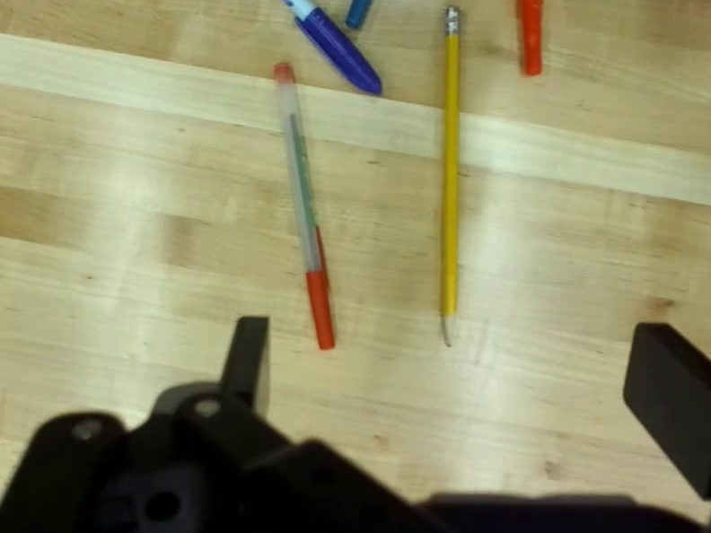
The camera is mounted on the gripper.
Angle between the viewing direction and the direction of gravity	3 degrees
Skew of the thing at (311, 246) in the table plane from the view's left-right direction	81 degrees
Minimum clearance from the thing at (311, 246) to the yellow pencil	5.8 cm
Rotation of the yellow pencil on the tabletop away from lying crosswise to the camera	90 degrees
